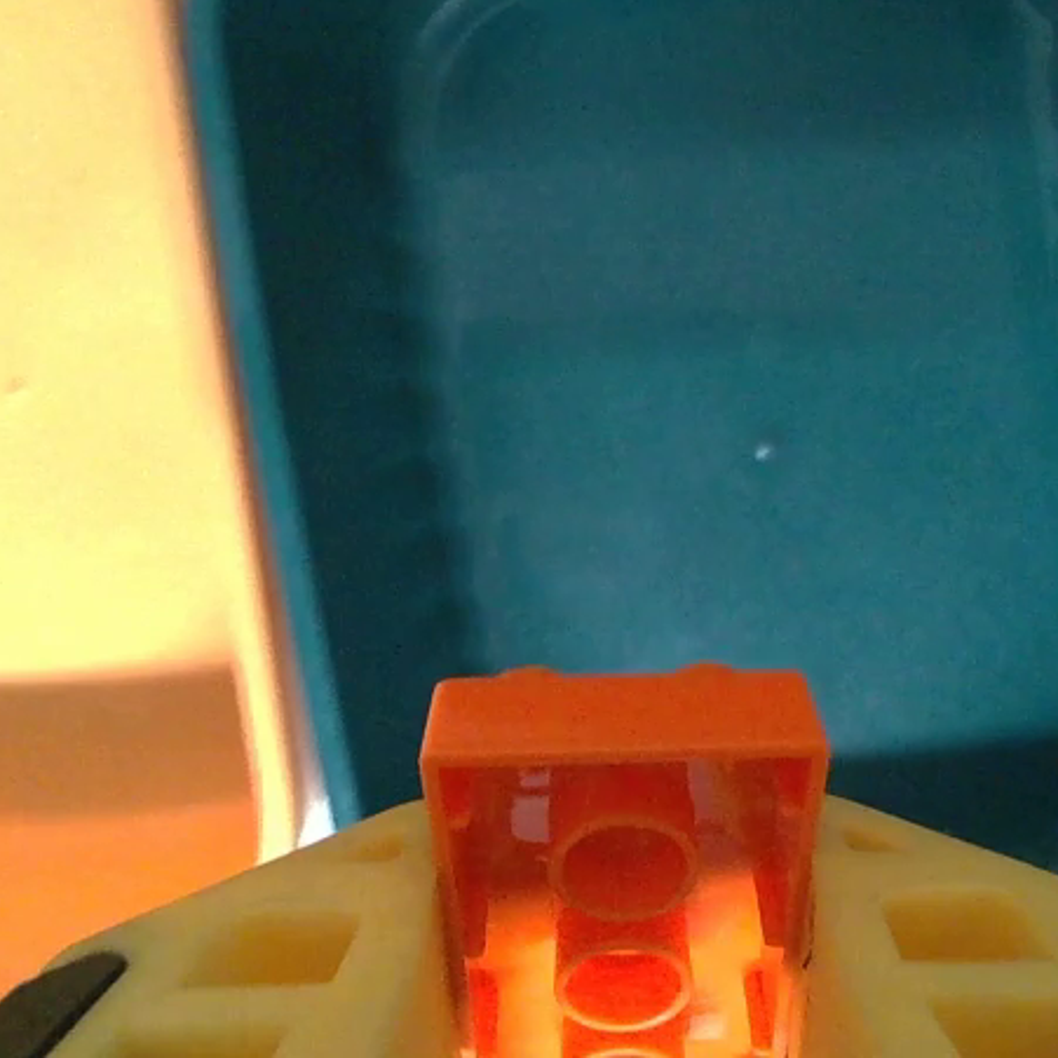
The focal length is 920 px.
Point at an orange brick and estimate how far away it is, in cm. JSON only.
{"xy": [622, 810], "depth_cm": 7.2}
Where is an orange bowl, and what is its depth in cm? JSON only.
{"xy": [15, 402], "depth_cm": 20.9}
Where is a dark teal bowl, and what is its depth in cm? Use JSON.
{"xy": [789, 402], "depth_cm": 19.6}
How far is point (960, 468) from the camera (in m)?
0.195
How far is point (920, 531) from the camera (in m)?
0.197
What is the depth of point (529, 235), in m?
0.195
